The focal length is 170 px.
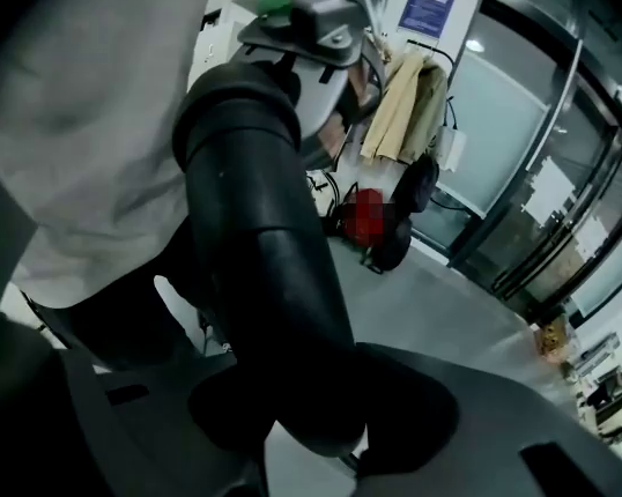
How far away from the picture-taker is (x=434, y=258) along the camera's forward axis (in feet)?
5.61

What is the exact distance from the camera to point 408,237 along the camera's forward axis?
1.23 metres

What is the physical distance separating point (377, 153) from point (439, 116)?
45.2cm

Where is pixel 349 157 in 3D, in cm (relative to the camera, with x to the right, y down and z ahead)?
(30.6, -74.4, 132.8)

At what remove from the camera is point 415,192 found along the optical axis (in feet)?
3.24

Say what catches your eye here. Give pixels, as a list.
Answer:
- smooth black tube (266, 237)

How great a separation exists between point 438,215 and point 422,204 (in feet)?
2.66

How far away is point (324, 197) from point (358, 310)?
892 millimetres

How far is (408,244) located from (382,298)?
47.5 cm

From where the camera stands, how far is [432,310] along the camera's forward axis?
118.9 cm

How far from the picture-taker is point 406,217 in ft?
3.99

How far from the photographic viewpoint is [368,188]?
1.23m

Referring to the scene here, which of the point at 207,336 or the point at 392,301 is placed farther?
the point at 392,301

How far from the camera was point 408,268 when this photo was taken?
1.49 meters

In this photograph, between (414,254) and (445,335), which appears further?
(414,254)

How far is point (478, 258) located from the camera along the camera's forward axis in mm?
1459

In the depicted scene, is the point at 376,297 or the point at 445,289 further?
the point at 445,289

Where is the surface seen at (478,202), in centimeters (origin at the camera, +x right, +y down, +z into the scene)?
(160.1, -47.3, 126.0)
